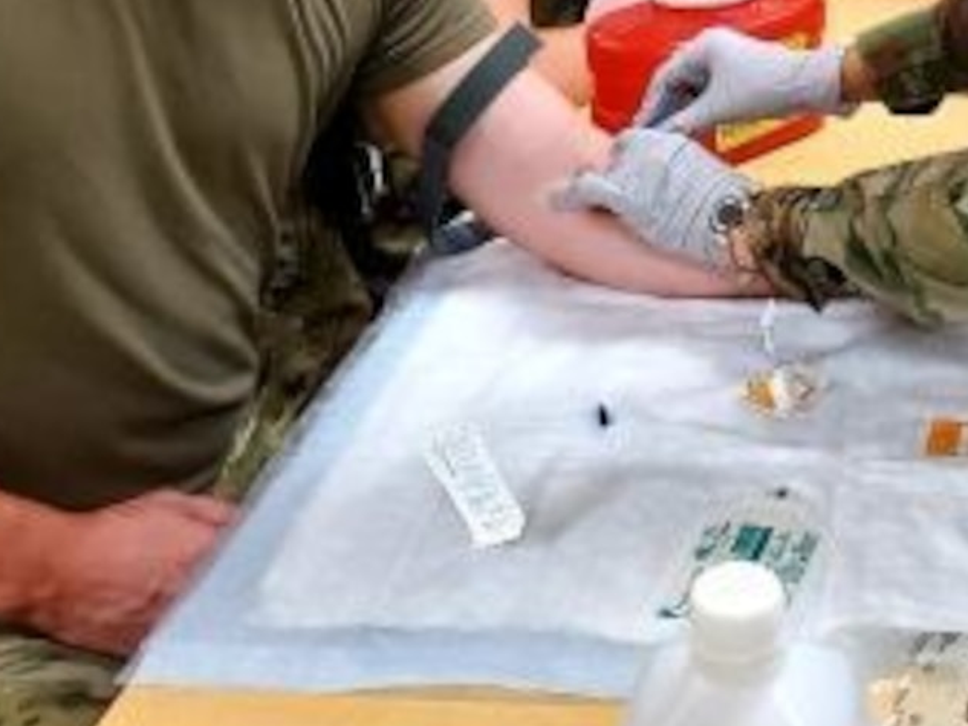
- how far is it the red sharps container at (687, 19) to the gray nitrile glove at (740, 83)
A: 0.25 meters
B: 0.15 meters
- B
- At what distance from the camera does the red sharps container at (687, 19) appear?
A: 2.19 meters
B: 3.39 meters
- A
